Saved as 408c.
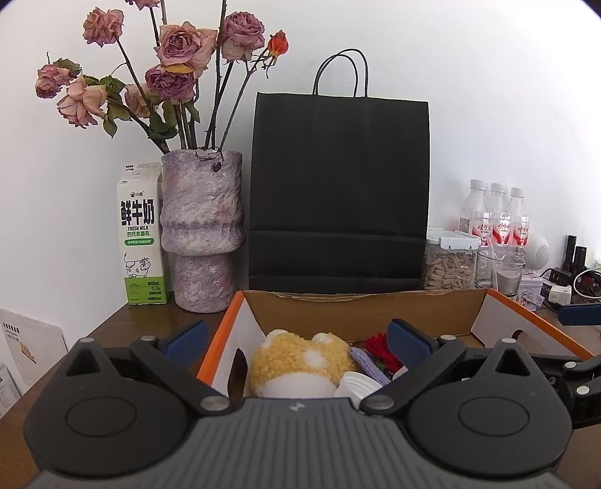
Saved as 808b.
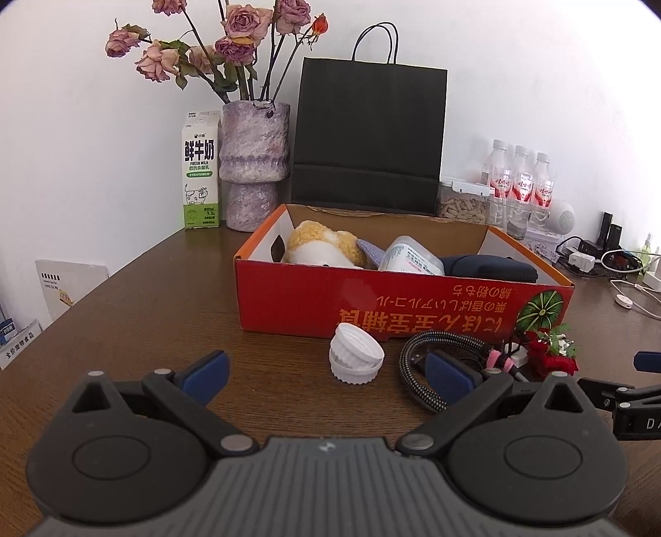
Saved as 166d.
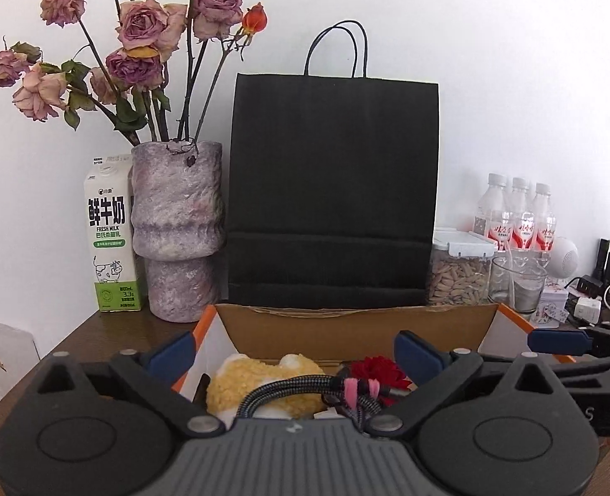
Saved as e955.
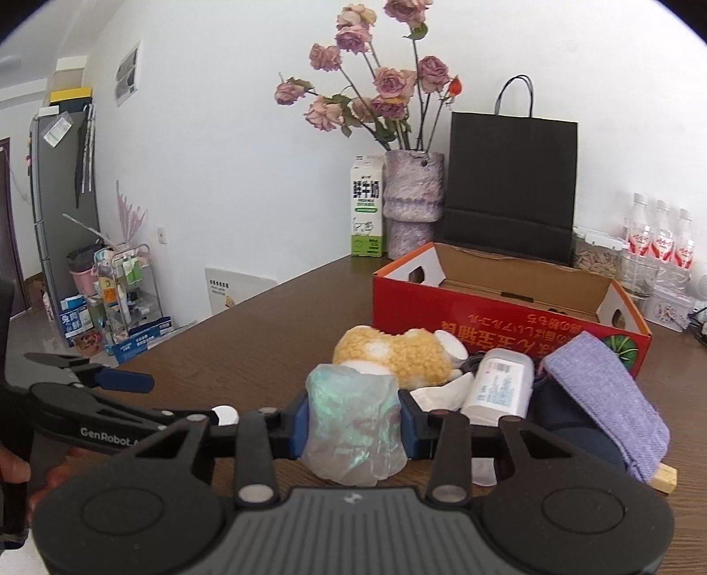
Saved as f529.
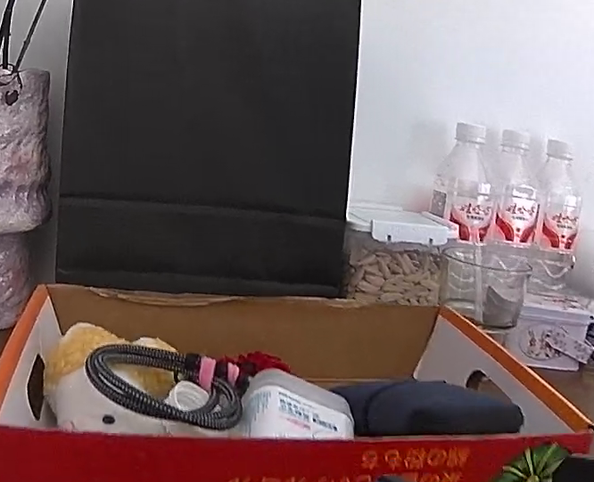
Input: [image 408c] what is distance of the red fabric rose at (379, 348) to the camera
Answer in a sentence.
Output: The red fabric rose at (379, 348) sits about 25.5 centimetres away.
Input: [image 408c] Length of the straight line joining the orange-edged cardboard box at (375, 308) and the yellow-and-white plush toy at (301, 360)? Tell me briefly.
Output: About 15.1 centimetres.
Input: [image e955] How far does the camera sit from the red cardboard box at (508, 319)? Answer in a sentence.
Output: It's roughly 31.2 centimetres from the lens.
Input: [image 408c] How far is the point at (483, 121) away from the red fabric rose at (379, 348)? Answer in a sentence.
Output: It's about 51.7 centimetres.
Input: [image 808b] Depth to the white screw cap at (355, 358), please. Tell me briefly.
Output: Maybe 20.8 centimetres.
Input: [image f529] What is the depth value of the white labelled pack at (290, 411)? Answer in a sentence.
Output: The depth is 34.5 centimetres.
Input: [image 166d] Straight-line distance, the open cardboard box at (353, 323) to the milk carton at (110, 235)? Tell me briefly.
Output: Estimated: 34.5 centimetres.
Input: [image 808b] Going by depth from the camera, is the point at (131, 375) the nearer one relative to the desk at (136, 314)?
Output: Yep
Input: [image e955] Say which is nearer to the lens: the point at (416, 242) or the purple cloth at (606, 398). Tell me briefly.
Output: the purple cloth at (606, 398)
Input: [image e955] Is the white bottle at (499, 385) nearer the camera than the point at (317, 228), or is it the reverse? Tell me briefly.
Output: Looks like the white bottle at (499, 385).
